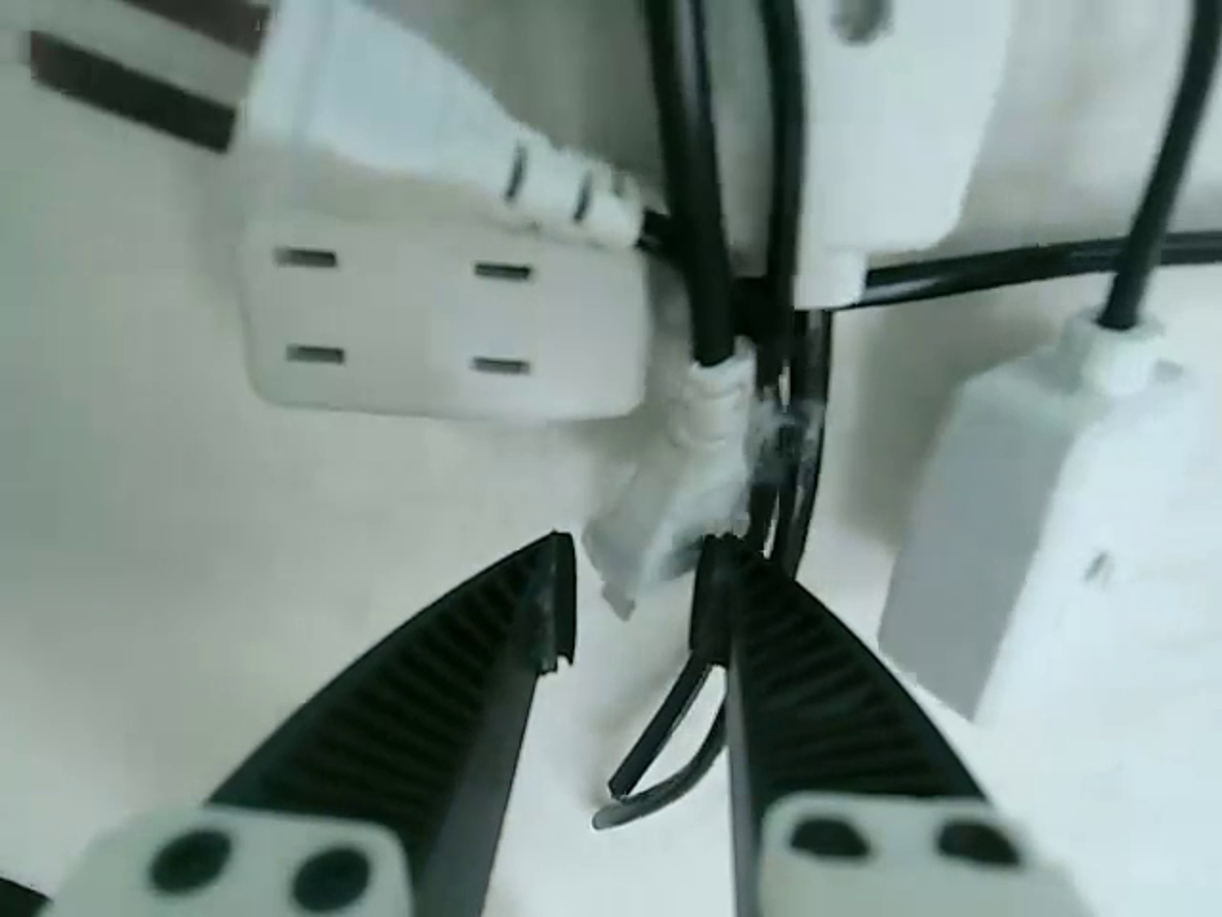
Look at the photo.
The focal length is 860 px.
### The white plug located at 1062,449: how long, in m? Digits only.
0.053

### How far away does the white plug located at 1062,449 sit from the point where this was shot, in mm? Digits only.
96

